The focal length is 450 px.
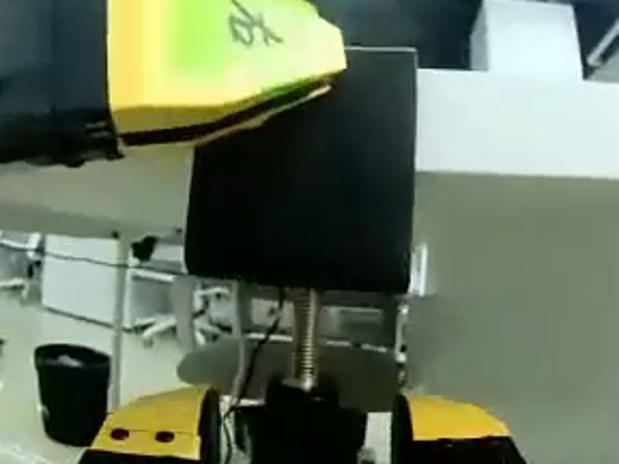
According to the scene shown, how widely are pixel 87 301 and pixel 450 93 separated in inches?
123.56

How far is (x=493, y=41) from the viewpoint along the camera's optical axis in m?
2.826

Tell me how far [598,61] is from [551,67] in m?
1.310

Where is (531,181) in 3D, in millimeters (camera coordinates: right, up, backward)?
(50, 10, -94)

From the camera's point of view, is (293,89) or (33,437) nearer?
(293,89)

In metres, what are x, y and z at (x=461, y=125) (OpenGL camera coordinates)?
(0.032, 0.022, -0.091)

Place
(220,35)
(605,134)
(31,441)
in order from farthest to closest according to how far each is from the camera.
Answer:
1. (31,441)
2. (605,134)
3. (220,35)

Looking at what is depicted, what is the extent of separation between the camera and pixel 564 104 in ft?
0.287

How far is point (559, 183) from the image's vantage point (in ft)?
0.304

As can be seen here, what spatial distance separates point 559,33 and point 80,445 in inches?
145.35

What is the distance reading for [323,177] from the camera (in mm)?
92

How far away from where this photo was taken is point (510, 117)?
9.0 cm

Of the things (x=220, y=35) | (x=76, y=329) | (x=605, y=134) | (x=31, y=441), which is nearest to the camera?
(x=220, y=35)

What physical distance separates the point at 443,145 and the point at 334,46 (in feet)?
0.102

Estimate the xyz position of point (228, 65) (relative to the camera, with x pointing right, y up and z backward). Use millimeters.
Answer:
(-12, 25, -64)

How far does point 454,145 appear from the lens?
0.092 meters

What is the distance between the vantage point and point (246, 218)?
94 millimetres

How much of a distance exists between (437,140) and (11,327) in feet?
9.273

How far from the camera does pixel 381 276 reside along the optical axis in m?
0.090

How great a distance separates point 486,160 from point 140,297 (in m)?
3.178

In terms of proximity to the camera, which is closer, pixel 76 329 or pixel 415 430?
pixel 415 430

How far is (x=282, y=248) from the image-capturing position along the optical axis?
0.093m

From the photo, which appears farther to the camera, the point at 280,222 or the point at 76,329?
the point at 76,329
